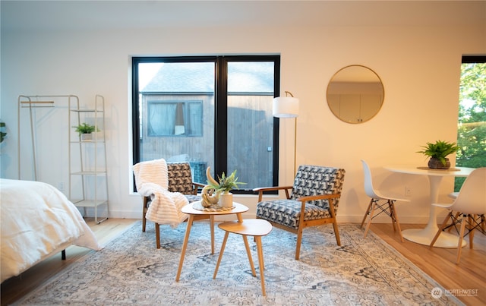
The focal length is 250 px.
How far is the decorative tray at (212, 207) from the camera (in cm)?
194.9
